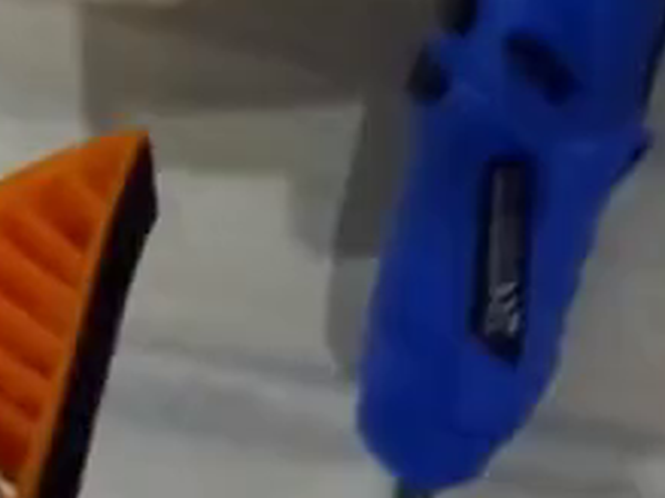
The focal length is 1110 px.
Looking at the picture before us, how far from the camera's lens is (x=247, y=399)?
0.31 metres

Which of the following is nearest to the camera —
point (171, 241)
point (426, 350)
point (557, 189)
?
point (557, 189)

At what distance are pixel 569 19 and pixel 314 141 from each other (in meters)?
0.08

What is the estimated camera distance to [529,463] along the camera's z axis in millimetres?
324

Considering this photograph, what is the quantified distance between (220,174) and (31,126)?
0.05m

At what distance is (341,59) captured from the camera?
26.7cm

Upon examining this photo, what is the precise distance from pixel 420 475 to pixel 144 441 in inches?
3.35

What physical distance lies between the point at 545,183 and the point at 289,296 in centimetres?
8.6

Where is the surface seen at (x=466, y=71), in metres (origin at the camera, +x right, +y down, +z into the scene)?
(0.029, -0.038, 0.234)

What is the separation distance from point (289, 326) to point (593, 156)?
0.10m

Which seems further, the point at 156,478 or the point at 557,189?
the point at 156,478

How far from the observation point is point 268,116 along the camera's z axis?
27.3 cm

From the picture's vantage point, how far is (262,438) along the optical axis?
1.041 feet

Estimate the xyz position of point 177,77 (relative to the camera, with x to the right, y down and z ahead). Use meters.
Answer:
(-0.037, -0.042, 0.268)

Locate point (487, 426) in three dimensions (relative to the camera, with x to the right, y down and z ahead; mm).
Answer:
(36, 41, 263)

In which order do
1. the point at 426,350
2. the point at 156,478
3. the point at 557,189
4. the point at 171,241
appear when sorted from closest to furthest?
1. the point at 557,189
2. the point at 426,350
3. the point at 171,241
4. the point at 156,478

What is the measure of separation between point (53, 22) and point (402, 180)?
3.65 inches

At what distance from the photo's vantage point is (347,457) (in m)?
0.32

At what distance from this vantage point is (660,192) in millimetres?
284

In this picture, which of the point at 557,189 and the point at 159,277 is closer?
the point at 557,189

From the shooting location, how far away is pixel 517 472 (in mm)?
325

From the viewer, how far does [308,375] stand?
1.011ft

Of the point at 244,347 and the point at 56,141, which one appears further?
the point at 244,347
